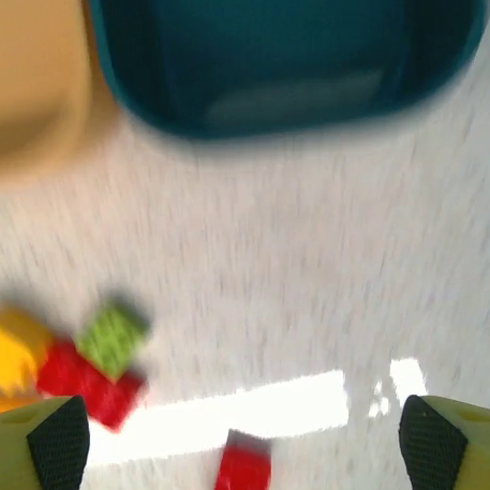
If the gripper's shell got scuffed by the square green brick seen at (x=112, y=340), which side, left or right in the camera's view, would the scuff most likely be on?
left
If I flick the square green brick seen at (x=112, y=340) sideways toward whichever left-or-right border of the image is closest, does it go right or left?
left
